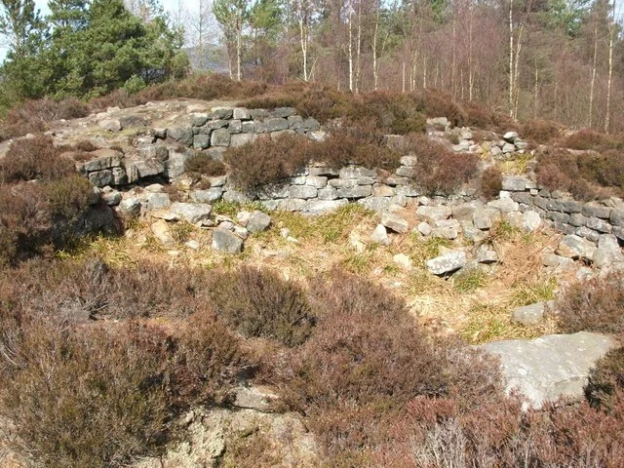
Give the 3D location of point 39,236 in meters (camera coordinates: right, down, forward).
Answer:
(-3.56, 0.03, 6.14)

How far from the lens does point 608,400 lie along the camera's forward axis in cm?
341

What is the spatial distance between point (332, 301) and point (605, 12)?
2042 cm

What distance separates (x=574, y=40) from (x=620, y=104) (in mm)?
9545

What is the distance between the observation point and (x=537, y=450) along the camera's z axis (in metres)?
2.44

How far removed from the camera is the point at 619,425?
8.39 ft

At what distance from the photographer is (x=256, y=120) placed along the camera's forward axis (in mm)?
9695

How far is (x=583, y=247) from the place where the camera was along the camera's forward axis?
714cm

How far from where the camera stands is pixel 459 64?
1772 cm

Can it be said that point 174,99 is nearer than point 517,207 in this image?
No

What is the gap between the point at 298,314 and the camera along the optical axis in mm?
4645

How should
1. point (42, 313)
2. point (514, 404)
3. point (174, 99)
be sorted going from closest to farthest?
point (514, 404) < point (42, 313) < point (174, 99)

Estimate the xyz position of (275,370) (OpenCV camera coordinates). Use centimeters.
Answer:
(-29, 108, 372)

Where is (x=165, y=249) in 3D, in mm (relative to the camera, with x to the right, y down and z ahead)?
(-2260, 233, 7238)

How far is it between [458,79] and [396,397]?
55.3ft

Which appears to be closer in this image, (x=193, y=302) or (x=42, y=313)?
(x=42, y=313)

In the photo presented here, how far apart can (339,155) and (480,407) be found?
6437 millimetres

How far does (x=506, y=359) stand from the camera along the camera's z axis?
4.19 meters

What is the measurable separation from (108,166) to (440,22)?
21599 mm

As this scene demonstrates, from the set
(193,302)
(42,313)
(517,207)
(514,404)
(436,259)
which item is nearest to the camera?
(514,404)

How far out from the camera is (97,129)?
30.9ft

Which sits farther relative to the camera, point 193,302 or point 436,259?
point 436,259

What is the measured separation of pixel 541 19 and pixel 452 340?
25.5 metres
